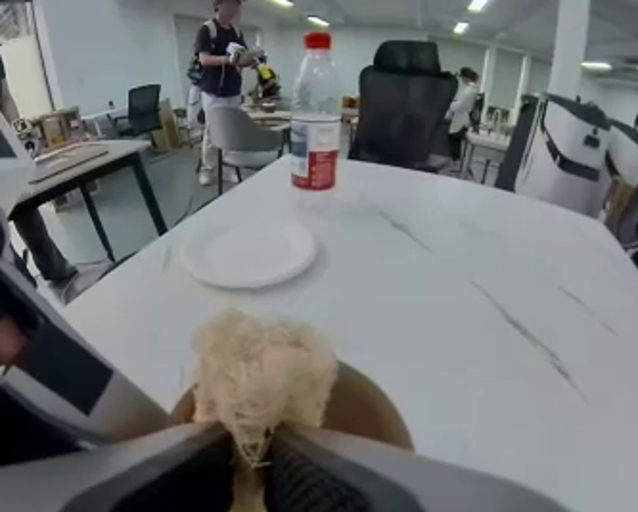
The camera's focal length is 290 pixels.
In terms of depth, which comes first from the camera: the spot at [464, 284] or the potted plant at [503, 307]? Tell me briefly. This photo doesn't show any potted plant.
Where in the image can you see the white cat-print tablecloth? I can't find the white cat-print tablecloth in this picture.
Is the spot at [244, 386] or is the spot at [175, 33] the farther one from the camera? Tell me briefly. I think the spot at [175, 33].
